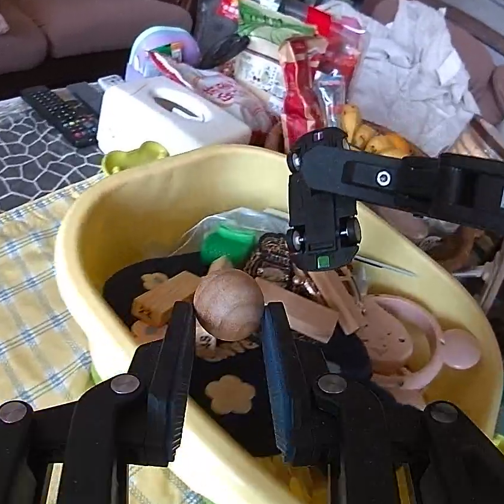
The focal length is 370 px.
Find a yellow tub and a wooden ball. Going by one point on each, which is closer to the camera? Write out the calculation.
Yellow tub: pixel (138, 212), depth ≈ 23.1 cm
Wooden ball: pixel (228, 299), depth ≈ 11.3 cm
Depths: 11.3 < 23.1
Closer: wooden ball
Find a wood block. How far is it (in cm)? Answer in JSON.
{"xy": [151, 308], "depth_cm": 17.3}
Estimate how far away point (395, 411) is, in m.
0.072
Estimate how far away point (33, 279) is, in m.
0.307
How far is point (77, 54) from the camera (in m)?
1.019
